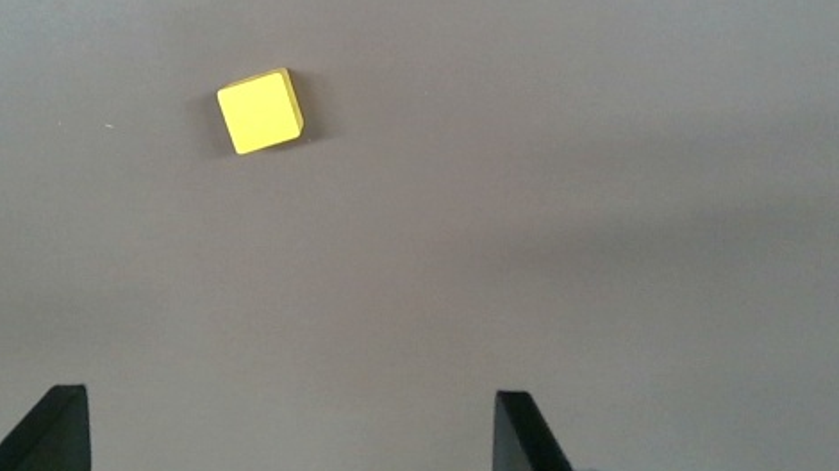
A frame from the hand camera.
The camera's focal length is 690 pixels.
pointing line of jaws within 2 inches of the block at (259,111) no
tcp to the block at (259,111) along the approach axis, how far approximately 34.2 centimeters
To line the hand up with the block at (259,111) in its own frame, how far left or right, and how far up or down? left 4.6 centimeters; up 5.3 centimeters
